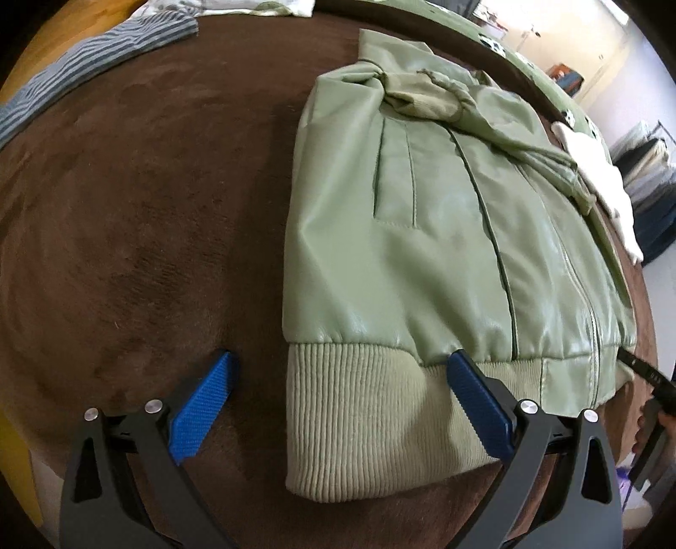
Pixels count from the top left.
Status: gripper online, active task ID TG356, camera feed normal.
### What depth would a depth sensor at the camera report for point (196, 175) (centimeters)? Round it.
13 centimeters

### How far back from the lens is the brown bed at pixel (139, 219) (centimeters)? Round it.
11 centimeters

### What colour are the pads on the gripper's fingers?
The pads on the gripper's fingers are blue.

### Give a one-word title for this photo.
Jacket

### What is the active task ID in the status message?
The task ID is TG356.

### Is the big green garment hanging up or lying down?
It is lying down on a brown surface.

